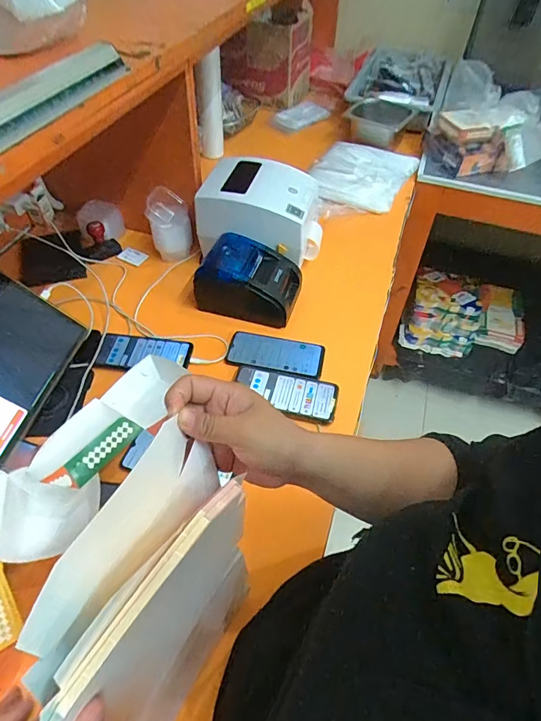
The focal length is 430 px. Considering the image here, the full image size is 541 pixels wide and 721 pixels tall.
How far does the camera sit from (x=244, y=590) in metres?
0.516

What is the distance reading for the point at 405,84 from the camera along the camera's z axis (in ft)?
4.475

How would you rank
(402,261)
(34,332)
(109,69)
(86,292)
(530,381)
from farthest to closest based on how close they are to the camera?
(530,381) → (402,261) → (86,292) → (34,332) → (109,69)

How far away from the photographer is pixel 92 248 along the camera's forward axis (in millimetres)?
927

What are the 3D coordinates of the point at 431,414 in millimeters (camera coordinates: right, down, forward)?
(614, 207, 1626)

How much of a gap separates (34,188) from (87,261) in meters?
0.233

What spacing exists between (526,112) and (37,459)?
4.302 feet

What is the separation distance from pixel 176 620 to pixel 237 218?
0.652m

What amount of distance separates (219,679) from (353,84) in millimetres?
1588

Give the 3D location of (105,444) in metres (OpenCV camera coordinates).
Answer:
(-0.214, 0.109, 0.553)

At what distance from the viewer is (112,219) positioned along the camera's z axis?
0.907 metres

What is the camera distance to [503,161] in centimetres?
109.6

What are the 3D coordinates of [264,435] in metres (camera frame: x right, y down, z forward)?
(-0.004, 0.057, 0.328)

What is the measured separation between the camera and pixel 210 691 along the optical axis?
457 millimetres

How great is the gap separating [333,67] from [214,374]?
126.1 cm

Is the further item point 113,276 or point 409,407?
point 409,407

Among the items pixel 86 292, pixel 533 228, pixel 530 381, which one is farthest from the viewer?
pixel 530 381

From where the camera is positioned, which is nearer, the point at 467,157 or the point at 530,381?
the point at 467,157

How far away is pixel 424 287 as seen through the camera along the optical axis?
160.9 cm

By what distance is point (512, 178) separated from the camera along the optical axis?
1.087 m

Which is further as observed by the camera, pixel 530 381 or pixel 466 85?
pixel 530 381

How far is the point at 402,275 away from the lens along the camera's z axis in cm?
137.7

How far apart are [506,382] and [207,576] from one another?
140.3 centimetres
